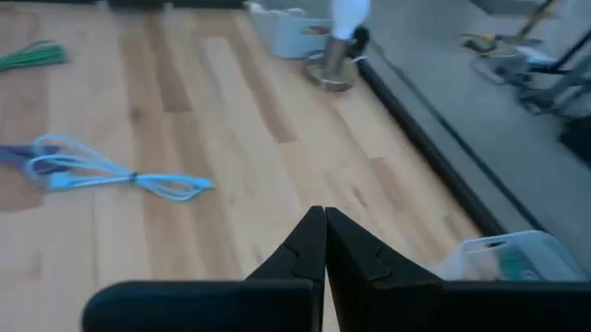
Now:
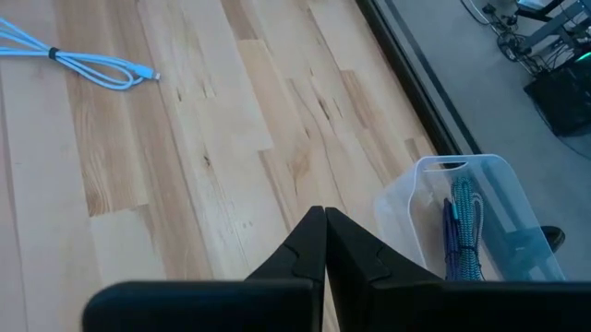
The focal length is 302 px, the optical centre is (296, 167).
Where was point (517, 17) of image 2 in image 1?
[532, 74]
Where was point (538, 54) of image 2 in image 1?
[563, 105]
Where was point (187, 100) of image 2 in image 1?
[239, 203]
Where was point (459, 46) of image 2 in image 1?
[479, 107]
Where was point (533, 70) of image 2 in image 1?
[563, 120]
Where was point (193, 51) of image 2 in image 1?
[241, 159]
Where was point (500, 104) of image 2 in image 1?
[536, 158]
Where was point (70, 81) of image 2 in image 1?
[145, 199]
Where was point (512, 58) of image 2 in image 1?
[537, 111]
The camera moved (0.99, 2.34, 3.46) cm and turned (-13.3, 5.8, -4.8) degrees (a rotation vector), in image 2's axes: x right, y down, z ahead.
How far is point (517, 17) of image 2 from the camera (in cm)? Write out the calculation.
Match in image 1: (532, 74)
Lens distortion: small
Without the rotation = (532, 74) rotated by (13.3, -5.8, 4.8) degrees = (515, 21)
Parallax in y = 21 − 17 = 4 px, too small to triangulate
Depth by eye ≈ 270.9 cm
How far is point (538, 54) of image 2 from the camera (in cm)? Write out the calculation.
Match in image 1: (563, 105)
Lens distortion: small
Without the rotation = (563, 105) rotated by (13.3, -5.8, 4.8) degrees = (535, 57)
Parallax in x = 535 − 538 = -3 px, too small to triangulate
Depth by eye ≈ 255.4 cm
